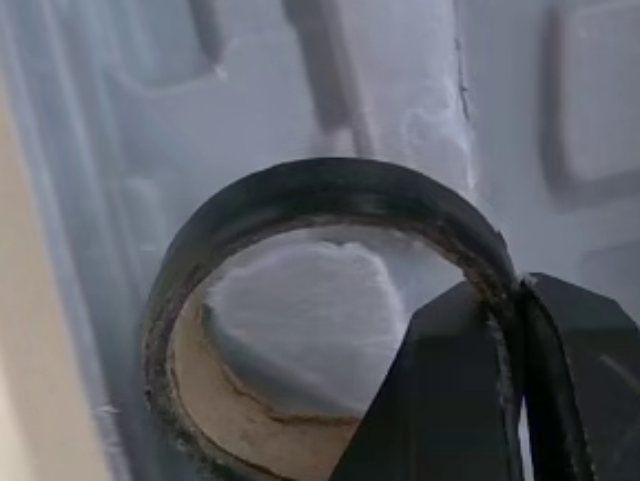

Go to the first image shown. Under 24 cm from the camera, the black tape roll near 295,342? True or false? true
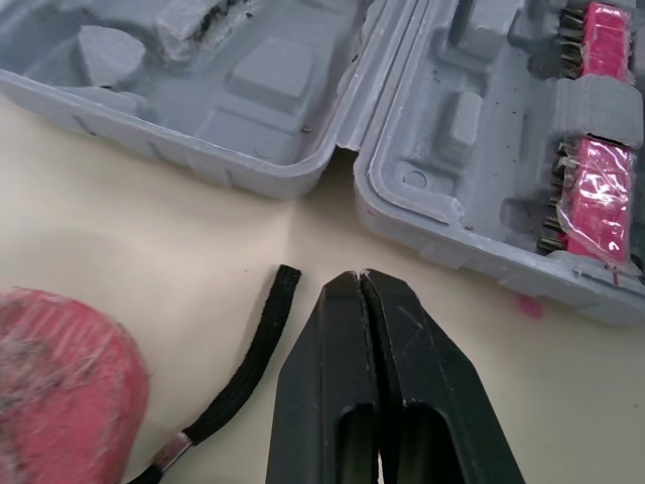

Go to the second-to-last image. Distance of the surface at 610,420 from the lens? The z-distance from the camera to the surface at 610,420 is 6.7 cm.
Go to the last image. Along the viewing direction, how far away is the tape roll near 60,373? The camera sees the tape roll near 60,373 at a depth of 8.9 cm.
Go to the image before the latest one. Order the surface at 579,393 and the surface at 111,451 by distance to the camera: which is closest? Of the surface at 579,393 and the surface at 111,451, the one in front from the camera's view is the surface at 579,393.
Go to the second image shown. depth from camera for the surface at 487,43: In camera coordinates, the surface at 487,43 has a depth of 14.7 cm.
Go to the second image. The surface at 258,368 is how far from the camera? The camera depth at the surface at 258,368 is 10.5 cm.
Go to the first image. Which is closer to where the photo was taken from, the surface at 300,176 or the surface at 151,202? For the surface at 300,176 versus the surface at 151,202, closer to the camera is the surface at 300,176.
